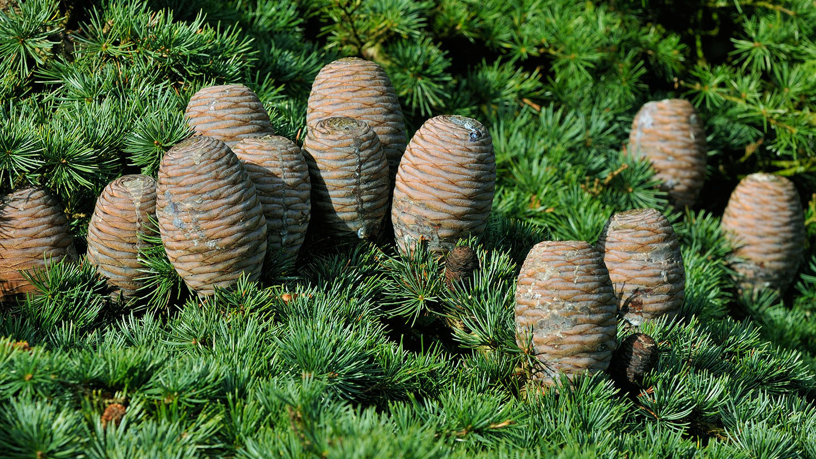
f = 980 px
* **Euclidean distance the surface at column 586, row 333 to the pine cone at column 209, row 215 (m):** 0.209
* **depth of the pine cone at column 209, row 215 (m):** 0.523
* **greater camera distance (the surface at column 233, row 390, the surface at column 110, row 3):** surface at column 110, row 3
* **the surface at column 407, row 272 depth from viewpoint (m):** 0.578
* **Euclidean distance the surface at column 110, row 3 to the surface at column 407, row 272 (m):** 0.283
